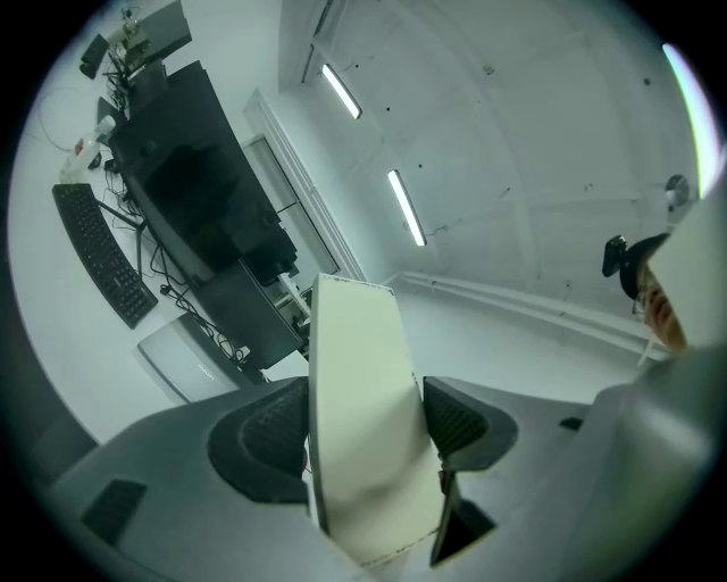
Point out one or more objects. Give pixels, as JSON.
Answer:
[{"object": "cream glasses case", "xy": [358, 399]}]

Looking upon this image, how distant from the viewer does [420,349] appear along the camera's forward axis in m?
2.213

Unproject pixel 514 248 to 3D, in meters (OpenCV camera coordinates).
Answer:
(2.006, -0.603, 1.841)

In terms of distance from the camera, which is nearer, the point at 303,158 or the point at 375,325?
the point at 375,325

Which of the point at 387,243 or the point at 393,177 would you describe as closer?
the point at 393,177

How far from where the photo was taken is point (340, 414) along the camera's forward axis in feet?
0.219

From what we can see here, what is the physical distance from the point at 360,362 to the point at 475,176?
8.870 ft

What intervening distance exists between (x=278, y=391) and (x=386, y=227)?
3982 mm

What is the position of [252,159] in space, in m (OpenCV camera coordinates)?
(-2.492, -2.963, 2.816)

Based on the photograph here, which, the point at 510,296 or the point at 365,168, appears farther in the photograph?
the point at 365,168

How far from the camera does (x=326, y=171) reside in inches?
121.24

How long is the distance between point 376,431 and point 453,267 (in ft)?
10.932

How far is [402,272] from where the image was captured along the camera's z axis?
3.736 m

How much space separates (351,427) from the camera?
65mm

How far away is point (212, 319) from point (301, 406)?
76.8cm

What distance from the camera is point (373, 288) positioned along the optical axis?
111mm

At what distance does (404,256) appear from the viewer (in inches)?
151.43

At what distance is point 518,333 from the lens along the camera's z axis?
1595 mm
